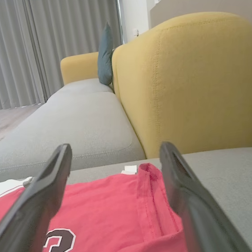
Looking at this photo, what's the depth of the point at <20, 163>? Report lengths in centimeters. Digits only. 64.3
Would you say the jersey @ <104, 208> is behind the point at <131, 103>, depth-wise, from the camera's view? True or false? False.
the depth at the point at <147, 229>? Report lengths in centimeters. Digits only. 27.2
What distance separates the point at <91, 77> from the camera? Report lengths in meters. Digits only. 2.814
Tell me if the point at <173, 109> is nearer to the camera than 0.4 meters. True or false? False.
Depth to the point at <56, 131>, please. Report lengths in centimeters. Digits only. 79.3
